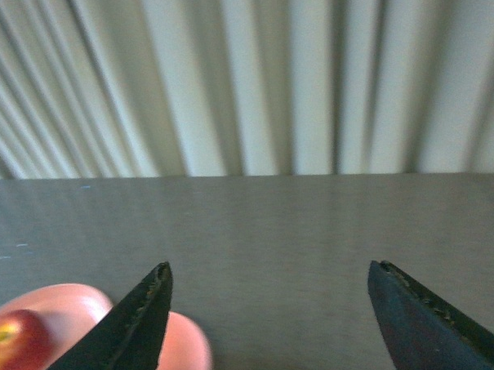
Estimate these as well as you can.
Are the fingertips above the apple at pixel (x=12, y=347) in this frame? Yes.
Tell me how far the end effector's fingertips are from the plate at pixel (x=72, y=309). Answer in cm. The plate at pixel (x=72, y=309) is 42.4 cm away.
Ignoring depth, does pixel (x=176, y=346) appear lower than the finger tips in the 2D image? Yes.
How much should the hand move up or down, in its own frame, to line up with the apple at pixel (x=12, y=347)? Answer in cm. The gripper should go 23.5 cm down.
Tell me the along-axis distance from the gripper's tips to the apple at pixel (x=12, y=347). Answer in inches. It's 5.3 in.
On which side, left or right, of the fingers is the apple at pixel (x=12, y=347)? It's left for the apple at pixel (x=12, y=347).
